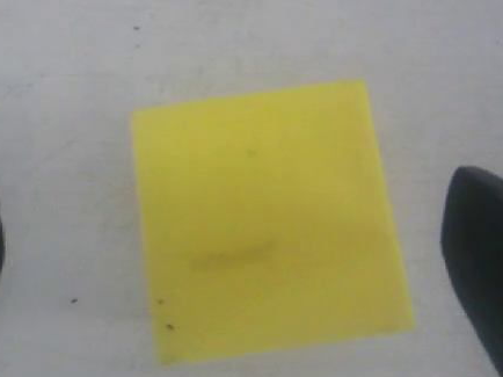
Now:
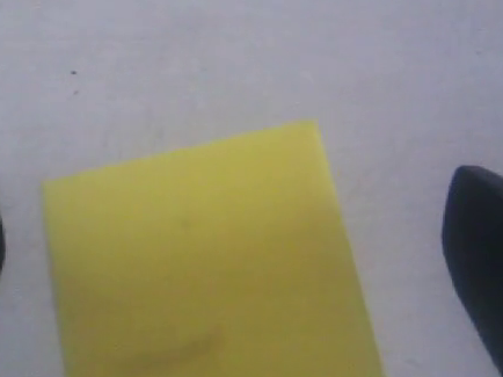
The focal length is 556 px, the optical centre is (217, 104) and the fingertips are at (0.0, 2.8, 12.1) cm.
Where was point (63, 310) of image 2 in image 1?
[146, 214]
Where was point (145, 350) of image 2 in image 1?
[214, 251]
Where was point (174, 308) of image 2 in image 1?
[238, 219]
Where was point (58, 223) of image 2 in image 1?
[144, 144]
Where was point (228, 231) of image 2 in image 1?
[286, 162]
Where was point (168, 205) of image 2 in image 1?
[236, 138]
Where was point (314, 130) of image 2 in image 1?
[363, 87]
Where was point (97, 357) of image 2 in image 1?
[174, 253]
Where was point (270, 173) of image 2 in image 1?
[323, 119]
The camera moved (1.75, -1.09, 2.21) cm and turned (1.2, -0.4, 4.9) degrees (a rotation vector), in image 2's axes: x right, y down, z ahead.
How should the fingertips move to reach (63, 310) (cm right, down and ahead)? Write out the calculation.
Match in image 1: (146, 214)
Lens distortion: small
Without the rotation = (146, 214) rotated by (-1.2, 0.4, -4.9) degrees = (160, 232)
Parallax in x = 160 − 63 = 97 px
Pixels from centre = 160 − 217 = -57 px
Depth = (focal length × move right − pixels from centre × move ahead) ÷ parallax = (556 × 1.75 − (-57) × 2.21) ÷ 97 = (973 − (-125.97)) ÷ 97 = 1098.97 ÷ 97 = 11.3 cm
Right of the camera = (x − centre x) × depth ÷ focal length = (63 − 217) × 11.3 ÷ 556 = -3.1 cm
Down from the camera = (y − centre y) × depth ÷ focal length = (310 − 104) × 11.3 ÷ 556 = 4.2 cm
From the fingertips = (right, down, depth) − fingertips = (-3.1, 4.2, 11.3) − (0.0, 2.8, 12.1) = (-3.1, 1.4, -0.8) cm
Would closing now pinch that exact spot? maybe
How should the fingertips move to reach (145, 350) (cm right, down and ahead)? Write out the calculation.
Match in image 1: (214, 251)
Lens distortion: small
Without the rotation = (214, 251) rotated by (-1.2, 0.4, -4.9) degrees = (231, 263)
Parallax in y = 263 − 350 = -87 px
Pixels from centre = 263 − 104 = 159 px
Depth = (focal length × move down − pixels from centre × move ahead) ÷ parallax = (556 × (-1.09) − 159 × 2.21) ÷ (-87) = (-606.04 − 351.39) ÷ (-87) = -957.43 ÷ (-87) = 11.0 cm
Right of the camera = (x − centre x) × depth ÷ focal length = (145 − 217) × 11.0 ÷ 556 = -1.4 cm
Down from the camera = (y − centre y) × depth ÷ focal length = (350 − 104) × 11.0 ÷ 556 = 4.9 cm
From the fingertips = (right, down, depth) − fingertips = (-1.4, 4.9, 11.0) − (0.0, 2.8, 12.1) = (-1.4, 2.1, -1.1) cm
Would closing now pinch that exact spot? maybe
